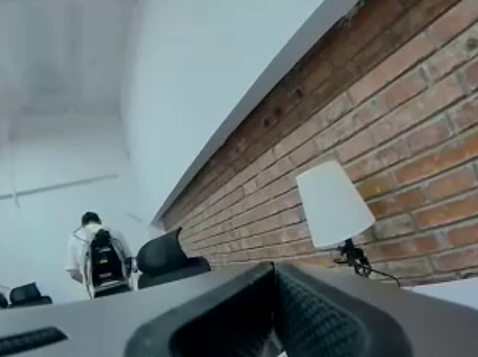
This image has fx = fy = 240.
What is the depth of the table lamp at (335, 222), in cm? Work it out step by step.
Physical size ≈ 14.2 cm
Edge pixels: (311, 235), (367, 207)
Apparent size = √((367 - 311)² + (235 - 207)²) = 63 px
Distance from the camera = focal length · physical size / apparent size = 240 · 14.2 / 63 = 54.1 cm
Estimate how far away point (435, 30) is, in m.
0.41
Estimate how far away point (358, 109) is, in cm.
59.2
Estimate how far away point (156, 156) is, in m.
1.69
